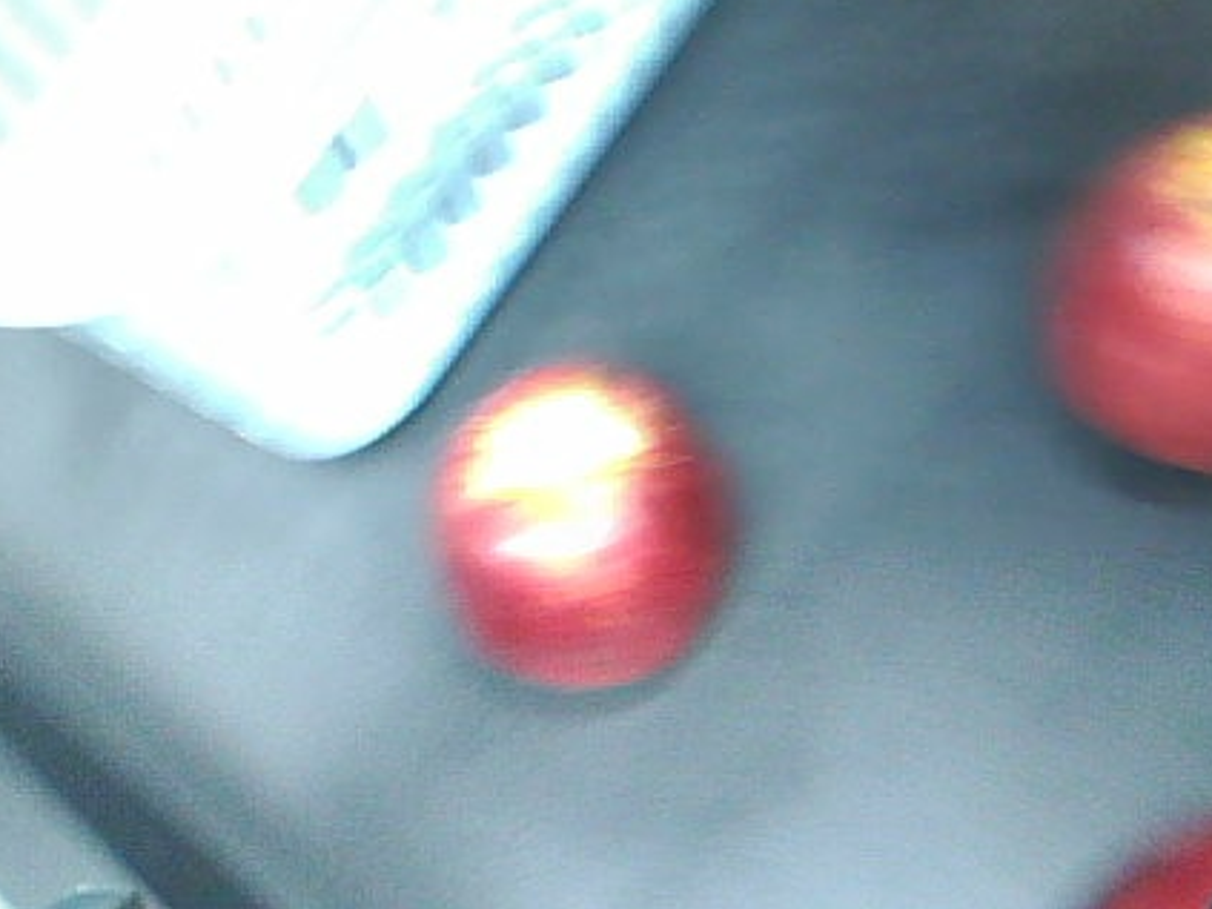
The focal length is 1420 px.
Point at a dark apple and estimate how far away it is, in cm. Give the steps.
Position in the image: (583, 517)
Edge pixels: (436, 526), (729, 526)
Apparent size = 729 - 436 = 293 px
Actual size ≈ 6.6 cm
Distance from the camera = focal length * actual size / apparent size = 1420 * 6.6 / 293 = 32.0 cm
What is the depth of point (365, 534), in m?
0.39
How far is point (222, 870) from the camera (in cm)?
36.8
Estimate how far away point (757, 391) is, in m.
0.39
